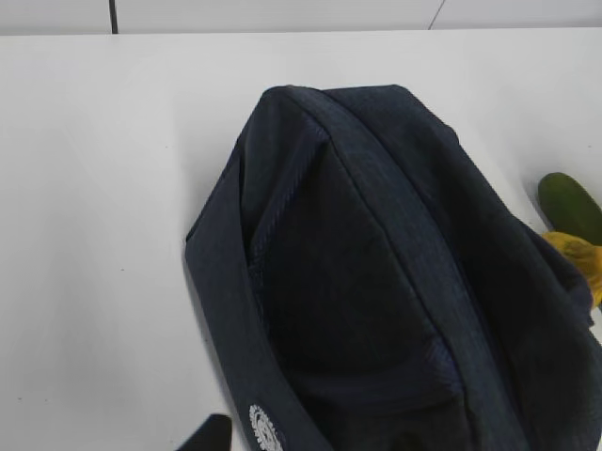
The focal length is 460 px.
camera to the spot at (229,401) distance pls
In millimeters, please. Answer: Estimated at 327 mm.
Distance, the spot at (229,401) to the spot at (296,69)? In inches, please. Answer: It comes to 12.6 in.
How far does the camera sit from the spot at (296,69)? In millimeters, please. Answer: 474 mm.
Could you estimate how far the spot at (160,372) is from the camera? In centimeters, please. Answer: The depth is 32.3 cm.
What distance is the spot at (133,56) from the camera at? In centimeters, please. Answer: Maybe 43.1 cm.
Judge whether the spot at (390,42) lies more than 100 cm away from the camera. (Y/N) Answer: N
